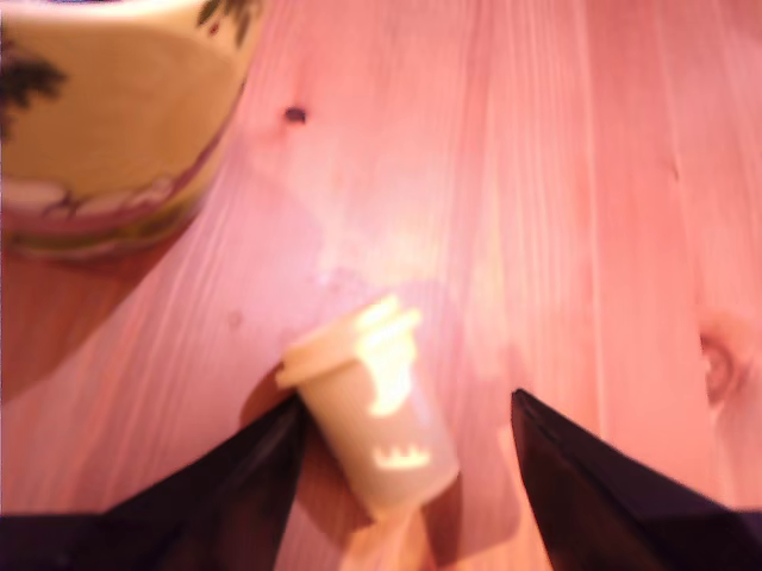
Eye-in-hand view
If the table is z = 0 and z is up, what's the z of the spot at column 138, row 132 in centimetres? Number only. 5.4
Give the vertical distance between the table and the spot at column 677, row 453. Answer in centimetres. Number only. 0.0
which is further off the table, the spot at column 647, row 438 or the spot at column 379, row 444 spot at column 379, row 444
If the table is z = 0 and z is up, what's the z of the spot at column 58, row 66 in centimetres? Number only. 7.2
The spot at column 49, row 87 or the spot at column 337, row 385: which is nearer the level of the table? spot at column 337, row 385
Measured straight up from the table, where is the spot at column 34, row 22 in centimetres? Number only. 7.9
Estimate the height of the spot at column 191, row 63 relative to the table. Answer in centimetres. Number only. 6.7
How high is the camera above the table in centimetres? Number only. 13.6
